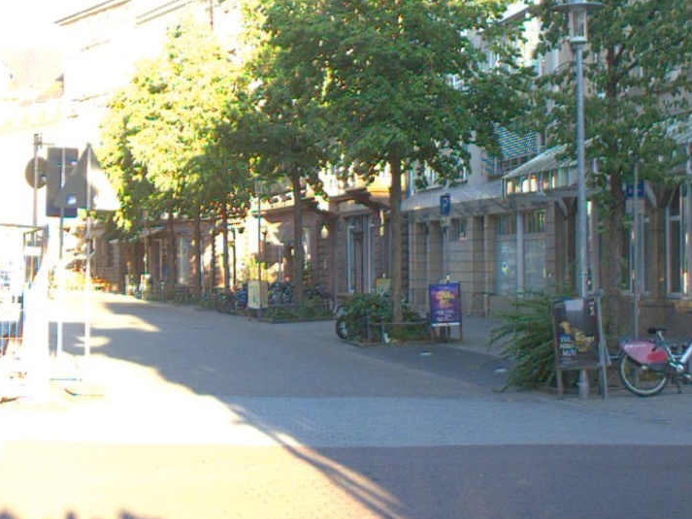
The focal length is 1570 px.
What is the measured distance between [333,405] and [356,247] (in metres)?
44.1

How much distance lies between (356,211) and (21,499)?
173 ft

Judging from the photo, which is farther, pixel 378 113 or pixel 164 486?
pixel 378 113

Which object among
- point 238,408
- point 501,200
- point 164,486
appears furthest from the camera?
point 501,200

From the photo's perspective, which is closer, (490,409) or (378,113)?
(490,409)

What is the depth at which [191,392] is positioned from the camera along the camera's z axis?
812 inches

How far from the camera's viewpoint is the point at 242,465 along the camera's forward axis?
41.3 ft

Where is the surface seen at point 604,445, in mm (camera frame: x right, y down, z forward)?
(2316, 1607, 14657)

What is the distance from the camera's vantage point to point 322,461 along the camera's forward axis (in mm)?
12973

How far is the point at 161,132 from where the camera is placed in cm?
6302

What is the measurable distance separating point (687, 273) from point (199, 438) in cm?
2034

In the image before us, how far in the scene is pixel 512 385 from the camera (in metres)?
23.0

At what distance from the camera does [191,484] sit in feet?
38.3

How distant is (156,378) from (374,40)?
13693mm

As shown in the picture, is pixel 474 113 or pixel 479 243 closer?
pixel 474 113

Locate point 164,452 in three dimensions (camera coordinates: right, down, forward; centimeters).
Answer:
(-155, 158, 1340)

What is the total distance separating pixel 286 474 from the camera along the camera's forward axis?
477 inches

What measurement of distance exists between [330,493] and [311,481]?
76 cm

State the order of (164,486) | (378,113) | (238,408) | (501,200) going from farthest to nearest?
(501,200), (378,113), (238,408), (164,486)

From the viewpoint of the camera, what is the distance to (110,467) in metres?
12.3

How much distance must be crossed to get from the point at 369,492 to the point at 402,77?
24.8m

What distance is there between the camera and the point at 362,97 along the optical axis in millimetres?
34608

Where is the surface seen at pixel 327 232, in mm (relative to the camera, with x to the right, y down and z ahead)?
(-835, -1117, 67325)
